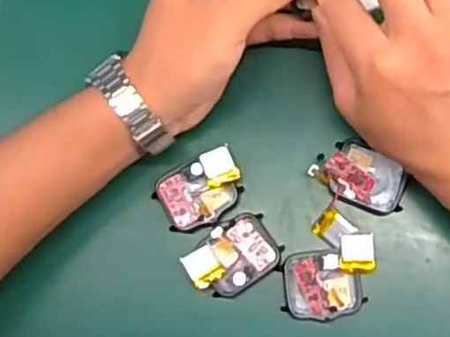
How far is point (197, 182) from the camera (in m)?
0.38
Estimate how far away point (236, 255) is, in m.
0.37
